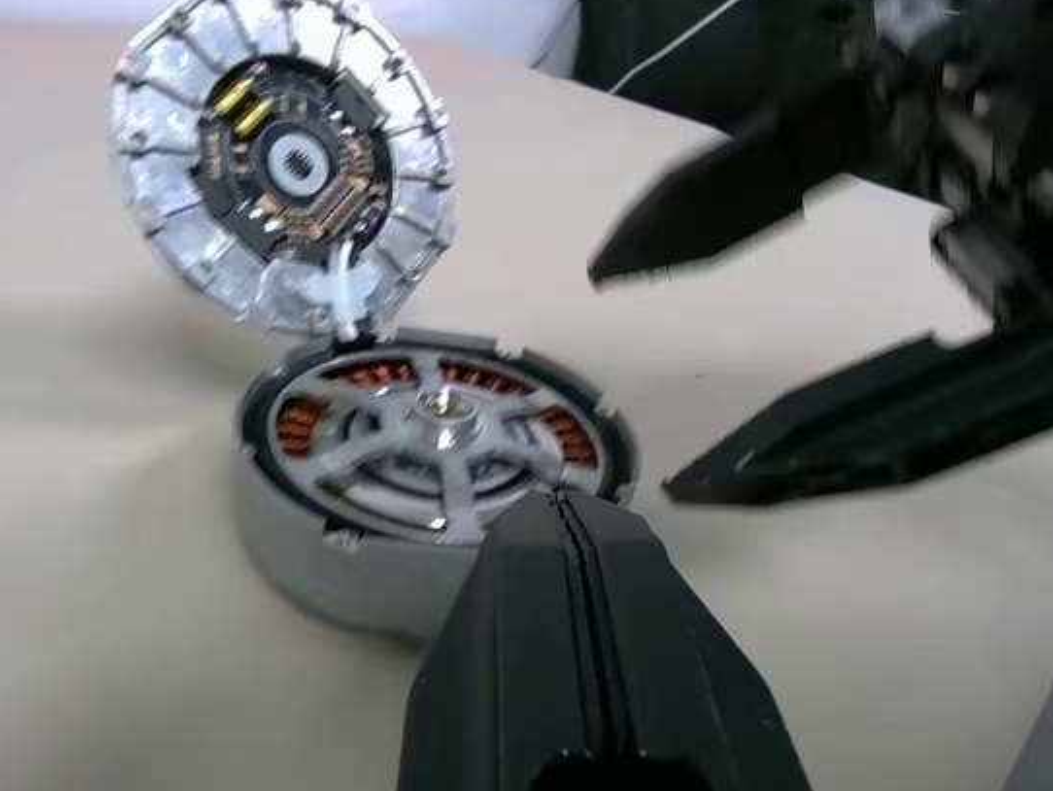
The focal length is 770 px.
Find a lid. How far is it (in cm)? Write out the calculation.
Position in the image: (284, 140)
Edges: (119, 162), (451, 162)
Apparent size = 451 - 119 = 332 px
True size ≈ 8.8 cm
Distance from the camera = focal length · true size / apparent size = 770 · 8.8 / 332 = 20.4 cm
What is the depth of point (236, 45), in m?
0.19
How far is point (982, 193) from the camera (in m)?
0.14
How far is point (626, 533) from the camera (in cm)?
7.9
